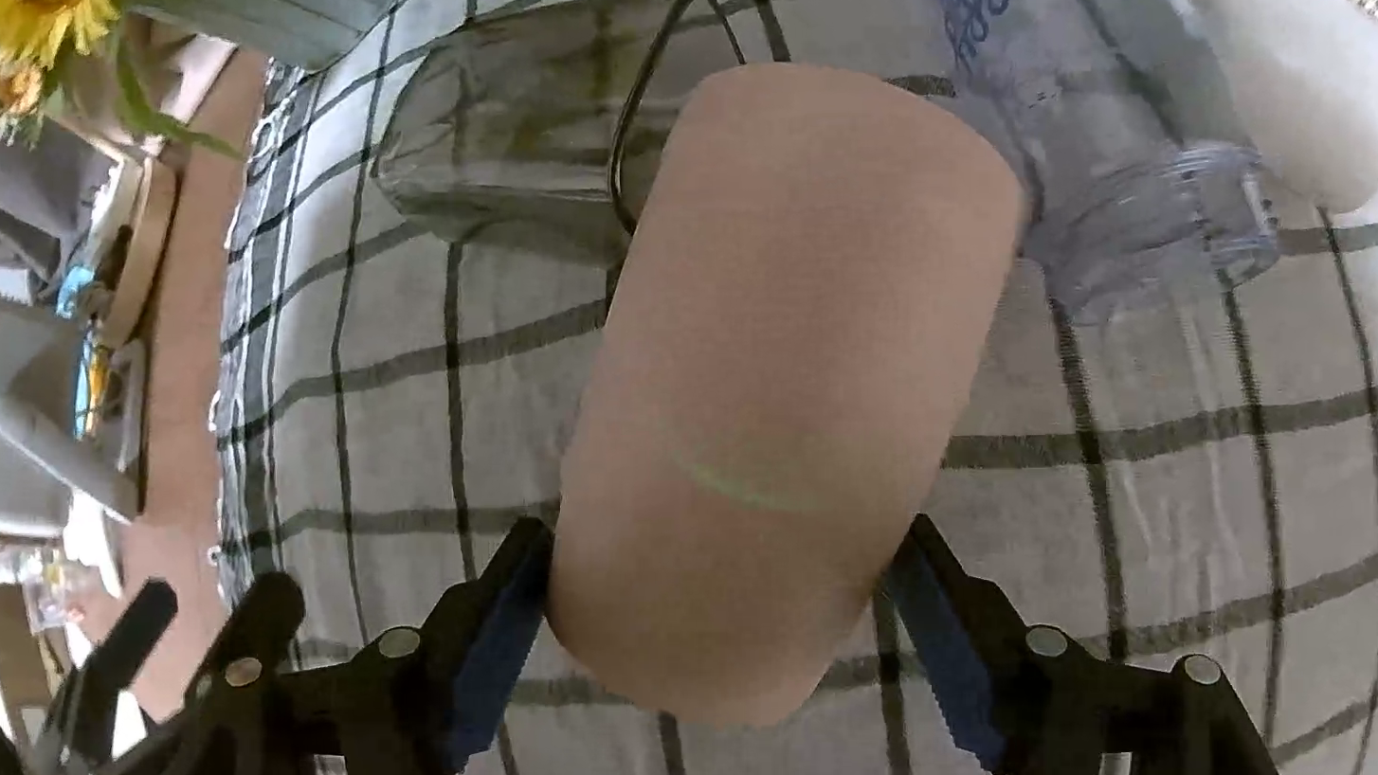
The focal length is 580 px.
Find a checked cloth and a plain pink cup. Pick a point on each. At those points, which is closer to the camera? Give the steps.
Checked cloth: pixel (1187, 529), depth ≈ 10.9 cm
Plain pink cup: pixel (770, 387), depth ≈ 8.3 cm
Compare the depths: 8.3 < 10.9
Closer to the camera: plain pink cup
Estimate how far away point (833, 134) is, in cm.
8.1
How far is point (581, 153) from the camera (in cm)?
10.8
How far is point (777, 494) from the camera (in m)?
0.08
